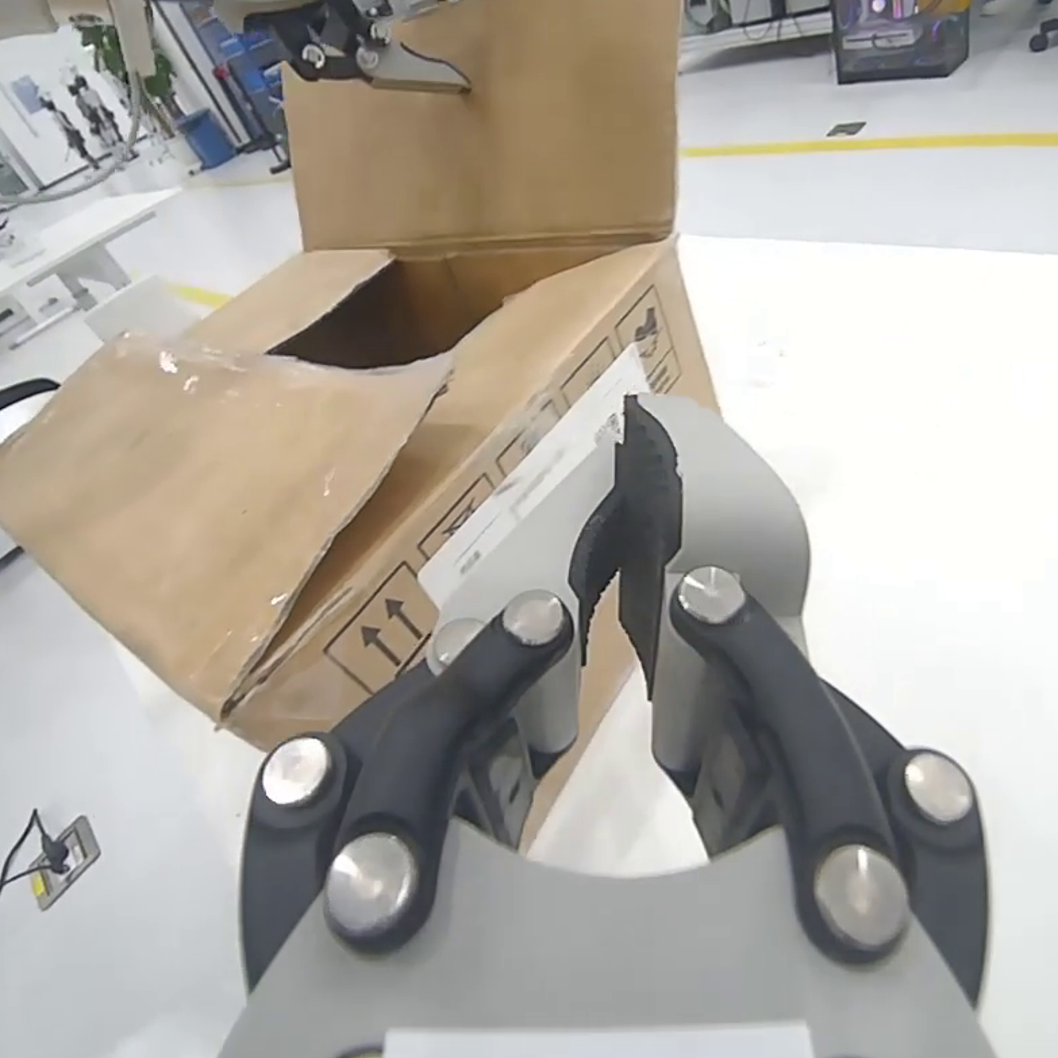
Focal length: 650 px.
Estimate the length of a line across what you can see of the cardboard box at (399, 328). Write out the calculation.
Real size ≈ 29.7 cm
Edge pixels: (81, 604), (675, 91)
Size in the image = √((675 - 81)² + (604 - 91)²) = 785 px
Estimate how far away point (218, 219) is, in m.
4.126
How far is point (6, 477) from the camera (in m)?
0.300
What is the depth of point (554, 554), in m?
0.102
